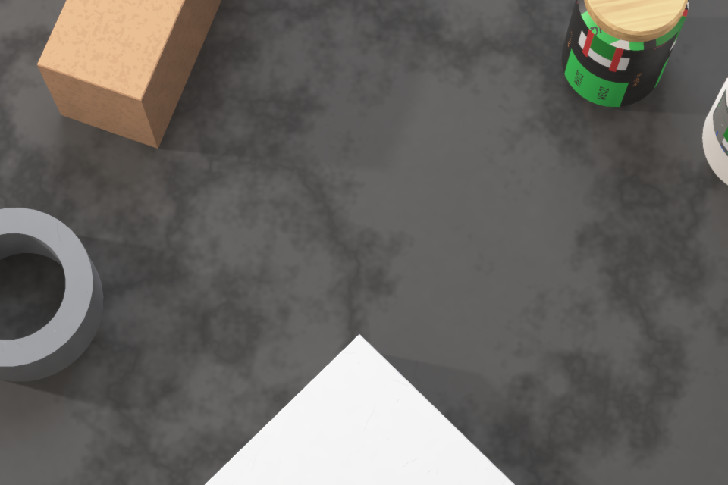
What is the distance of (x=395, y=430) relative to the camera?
112.6 cm

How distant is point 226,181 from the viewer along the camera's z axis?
1.227 metres

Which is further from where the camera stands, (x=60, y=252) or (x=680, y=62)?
(x=680, y=62)

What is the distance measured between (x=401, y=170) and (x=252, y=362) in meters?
0.178

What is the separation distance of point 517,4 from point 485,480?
1.214 feet

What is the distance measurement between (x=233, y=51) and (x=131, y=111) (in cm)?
11.8

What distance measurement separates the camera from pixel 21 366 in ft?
3.748

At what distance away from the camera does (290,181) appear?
1.227m

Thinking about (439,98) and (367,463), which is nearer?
(367,463)

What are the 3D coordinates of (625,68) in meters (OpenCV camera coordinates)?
(0.181, -0.120, 1.167)

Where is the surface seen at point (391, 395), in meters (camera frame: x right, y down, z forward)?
(0.019, 0.103, 1.133)

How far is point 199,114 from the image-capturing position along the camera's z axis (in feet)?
4.075

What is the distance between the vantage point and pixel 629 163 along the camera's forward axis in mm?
1230

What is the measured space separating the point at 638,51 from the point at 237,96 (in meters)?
0.299

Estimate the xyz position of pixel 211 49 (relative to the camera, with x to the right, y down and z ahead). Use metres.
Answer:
(-0.114, -0.144, 1.257)

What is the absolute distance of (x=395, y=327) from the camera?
47.02 inches

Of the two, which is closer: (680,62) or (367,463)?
(367,463)

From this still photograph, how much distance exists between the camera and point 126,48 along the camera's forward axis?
1155 millimetres

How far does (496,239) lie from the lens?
1.213 meters

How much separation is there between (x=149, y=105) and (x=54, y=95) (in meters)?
0.080

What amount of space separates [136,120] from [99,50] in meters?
0.061
